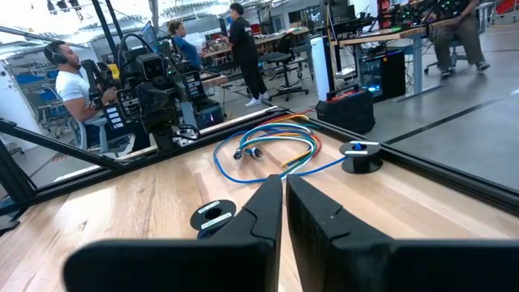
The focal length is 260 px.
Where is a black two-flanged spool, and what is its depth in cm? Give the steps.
Pixel: (362, 163)
Edge pixels: (359, 141), (363, 172)
Span in the image = √((363 − 359)² + (172 − 141)²) = 31 px
True span ≈ 5.6 cm
Distance from the camera = focal length × true span ÷ span in the image = 260 × 5.6 ÷ 31 = 47.0 cm
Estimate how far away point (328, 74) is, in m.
2.54
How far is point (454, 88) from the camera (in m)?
2.95
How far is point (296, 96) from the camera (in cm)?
417.6
